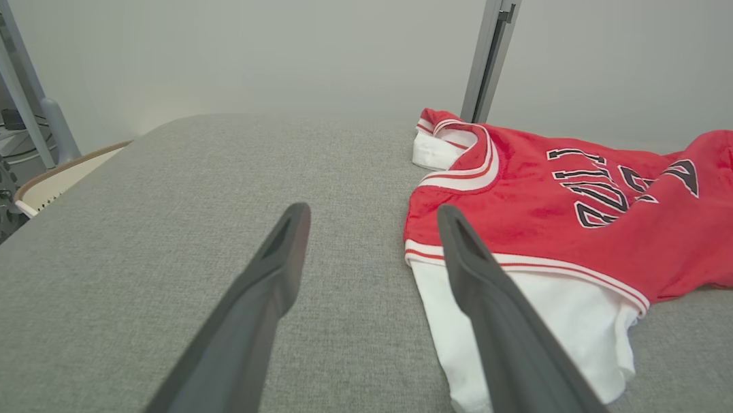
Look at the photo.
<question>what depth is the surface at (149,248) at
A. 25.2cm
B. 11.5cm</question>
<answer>A</answer>
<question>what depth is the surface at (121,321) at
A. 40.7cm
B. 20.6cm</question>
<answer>B</answer>
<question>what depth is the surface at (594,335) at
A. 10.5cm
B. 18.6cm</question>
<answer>B</answer>
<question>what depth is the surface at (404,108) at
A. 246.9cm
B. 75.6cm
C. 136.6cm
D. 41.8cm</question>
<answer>B</answer>
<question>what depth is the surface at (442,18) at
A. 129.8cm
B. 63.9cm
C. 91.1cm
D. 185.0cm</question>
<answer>B</answer>
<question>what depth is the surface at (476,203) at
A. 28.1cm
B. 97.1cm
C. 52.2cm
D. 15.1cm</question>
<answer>A</answer>
